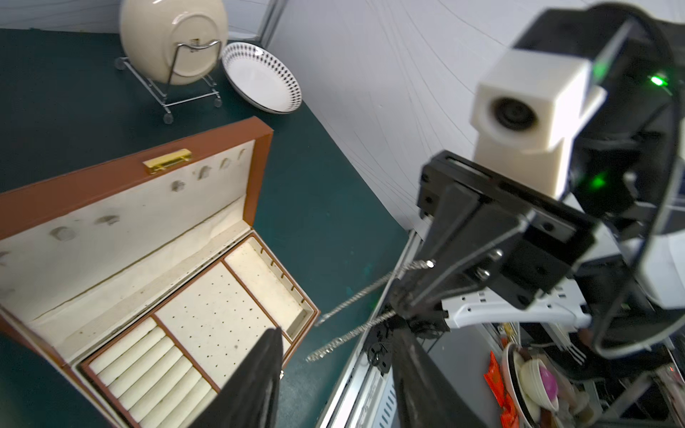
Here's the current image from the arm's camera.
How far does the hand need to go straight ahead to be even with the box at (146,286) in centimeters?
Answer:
14.3
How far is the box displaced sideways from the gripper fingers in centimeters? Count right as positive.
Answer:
-21.8
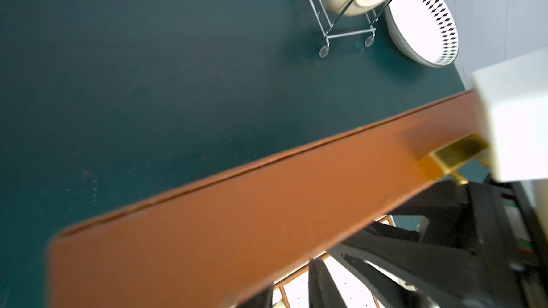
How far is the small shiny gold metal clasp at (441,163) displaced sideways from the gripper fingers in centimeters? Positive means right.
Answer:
+5.2
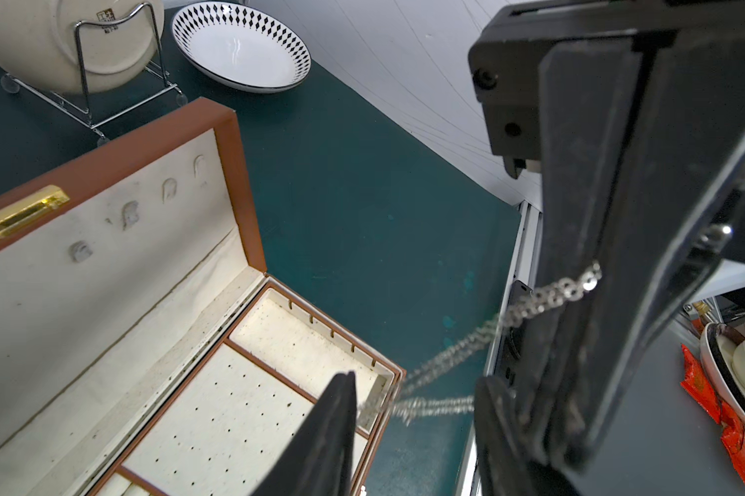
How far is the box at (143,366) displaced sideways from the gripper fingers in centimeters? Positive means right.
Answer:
-20.1
